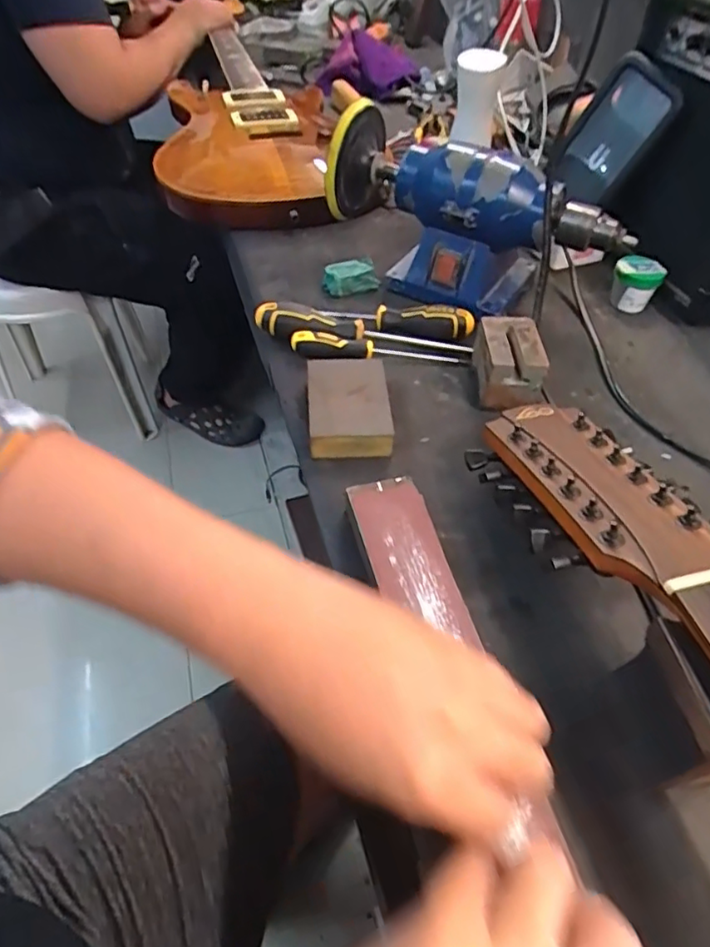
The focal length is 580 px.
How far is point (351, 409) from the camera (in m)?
0.498
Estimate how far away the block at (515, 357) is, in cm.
53.5
